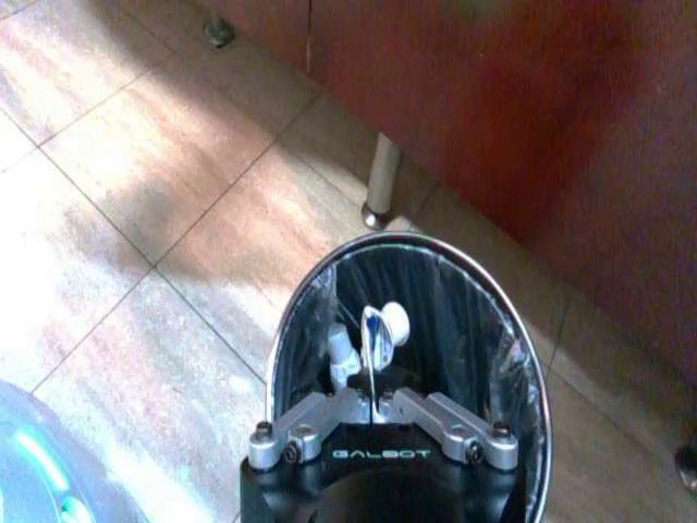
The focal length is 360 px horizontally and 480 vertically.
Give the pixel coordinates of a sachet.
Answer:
(375, 333)

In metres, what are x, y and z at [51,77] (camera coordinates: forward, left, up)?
(0.743, 0.630, 0.304)

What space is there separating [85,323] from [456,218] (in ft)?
2.18

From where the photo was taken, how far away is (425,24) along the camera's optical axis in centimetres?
39.6

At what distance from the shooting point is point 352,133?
0.78m

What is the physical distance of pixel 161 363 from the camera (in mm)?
541

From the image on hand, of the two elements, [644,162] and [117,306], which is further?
[117,306]

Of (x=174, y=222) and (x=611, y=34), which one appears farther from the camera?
(x=174, y=222)

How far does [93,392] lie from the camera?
513 mm

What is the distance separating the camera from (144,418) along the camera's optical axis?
19.97 inches

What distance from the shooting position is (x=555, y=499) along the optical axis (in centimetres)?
53.2

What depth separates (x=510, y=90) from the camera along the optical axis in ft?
1.24

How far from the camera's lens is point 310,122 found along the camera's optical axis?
2.543ft

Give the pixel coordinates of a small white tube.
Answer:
(342, 351)

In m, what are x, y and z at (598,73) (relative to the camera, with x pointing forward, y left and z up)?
(0.322, -0.227, 0.135)

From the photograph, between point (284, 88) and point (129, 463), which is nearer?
point (129, 463)

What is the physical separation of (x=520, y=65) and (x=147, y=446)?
586 millimetres

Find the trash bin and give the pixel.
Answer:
(496,328)

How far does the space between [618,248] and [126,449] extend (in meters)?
0.65

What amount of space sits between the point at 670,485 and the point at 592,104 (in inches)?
20.16
